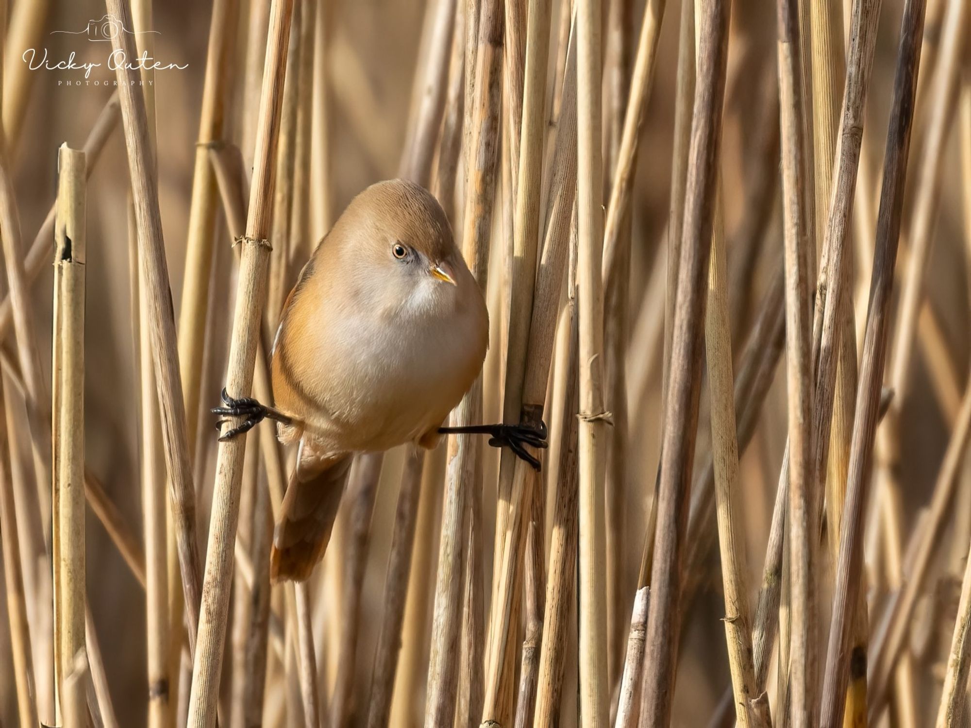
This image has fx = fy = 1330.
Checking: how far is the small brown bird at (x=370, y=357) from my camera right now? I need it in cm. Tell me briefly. 40.1 centimeters, roughly.
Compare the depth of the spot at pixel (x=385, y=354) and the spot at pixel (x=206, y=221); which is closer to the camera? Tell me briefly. Looks like the spot at pixel (x=385, y=354).
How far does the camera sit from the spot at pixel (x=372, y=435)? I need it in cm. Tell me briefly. The camera is 41.9 centimeters from the spot at pixel (x=372, y=435).
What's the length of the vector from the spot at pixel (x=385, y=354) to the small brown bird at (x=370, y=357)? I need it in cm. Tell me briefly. Close to 0.5 centimeters.
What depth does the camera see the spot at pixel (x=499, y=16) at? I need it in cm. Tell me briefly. I'd say 37.4 centimeters.
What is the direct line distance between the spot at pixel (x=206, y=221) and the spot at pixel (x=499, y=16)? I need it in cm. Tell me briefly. ~15.3 centimeters
